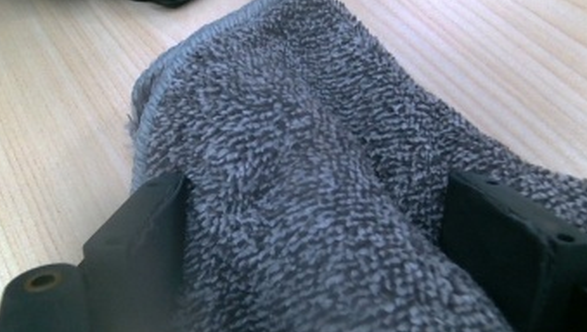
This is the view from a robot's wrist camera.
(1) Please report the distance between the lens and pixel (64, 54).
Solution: 0.145 meters
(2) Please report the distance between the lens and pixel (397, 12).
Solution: 0.156 meters
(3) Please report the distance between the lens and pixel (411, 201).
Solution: 0.097 meters
